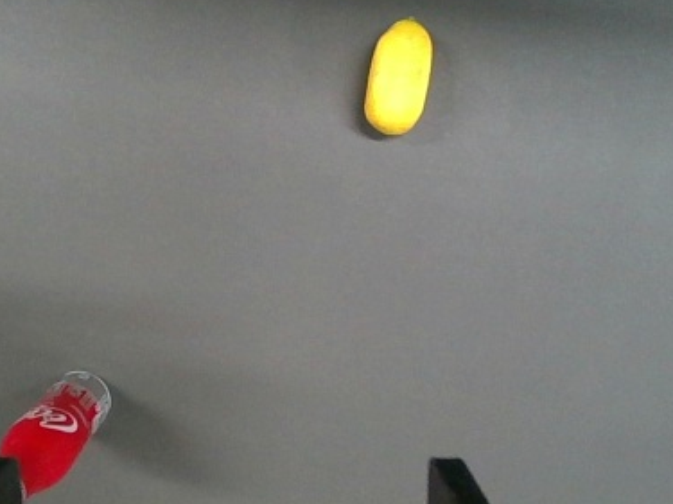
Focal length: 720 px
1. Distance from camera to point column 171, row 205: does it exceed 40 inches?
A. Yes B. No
B.
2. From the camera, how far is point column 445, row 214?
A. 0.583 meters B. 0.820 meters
A.
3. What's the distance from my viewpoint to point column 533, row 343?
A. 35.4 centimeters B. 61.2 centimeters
B.
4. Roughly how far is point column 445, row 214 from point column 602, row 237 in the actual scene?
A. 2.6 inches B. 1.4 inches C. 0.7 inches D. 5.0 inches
D.
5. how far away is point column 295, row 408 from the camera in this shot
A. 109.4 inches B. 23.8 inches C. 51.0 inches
B.
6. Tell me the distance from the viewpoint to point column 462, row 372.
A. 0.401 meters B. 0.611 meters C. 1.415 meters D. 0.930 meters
B.
